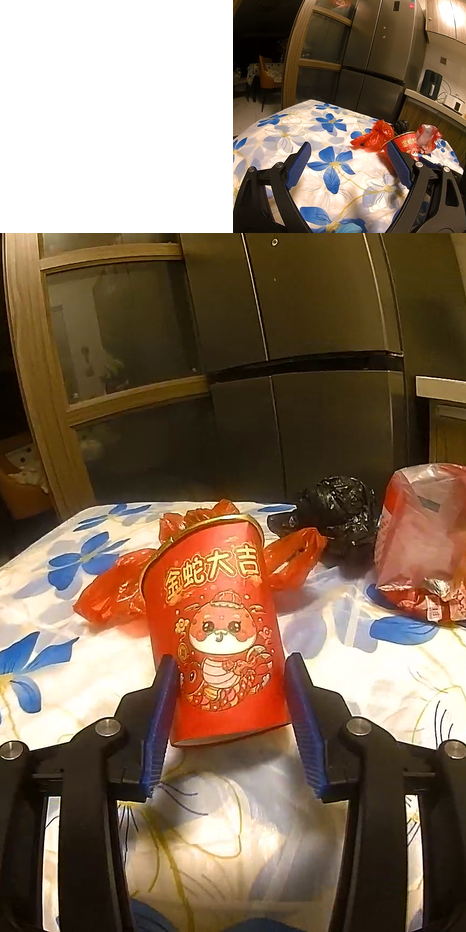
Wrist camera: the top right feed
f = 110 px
When you look at this photo, can you tell me which of the two, the steel refrigerator at column 379, row 59 or the crumpled red plastic bag at column 373, row 137, is positioned farther away from the camera that took it? the steel refrigerator
Which one's nearer, the red paper cup at column 406, row 143 or the wooden counter at column 433, row 106? the red paper cup
Okay, the spot at column 290, row 34 versus the spot at column 389, row 161: which one's closer to the camera? the spot at column 389, row 161
I need the actual distance from the steel refrigerator at column 379, row 59 to the wooden counter at column 433, row 106, not the on-screen one. 23.2 inches
Distance to the spot at column 404, row 115 exceeds distance to the spot at column 401, row 82 by how much? 5.6 inches
What's the depth to the spot at column 303, row 140? 9.0 inches
Depth of the spot at column 387, row 197 from the viewer? 5.8 inches
I'd like the distance from the camera to the spot at column 397, row 87. 29.8 inches
